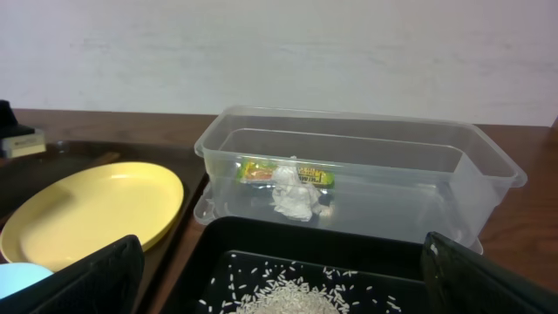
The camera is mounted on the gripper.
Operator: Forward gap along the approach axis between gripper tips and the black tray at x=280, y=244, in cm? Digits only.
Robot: 14.9
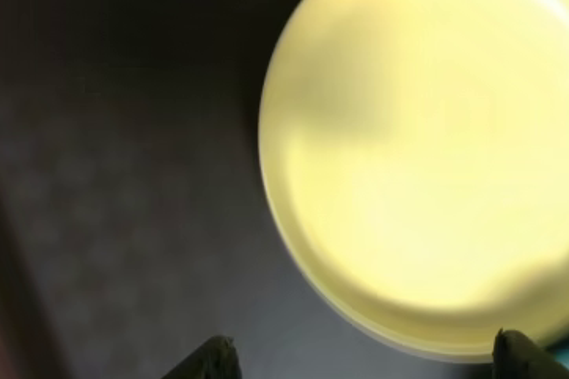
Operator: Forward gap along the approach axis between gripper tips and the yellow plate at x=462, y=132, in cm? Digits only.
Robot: 14.5
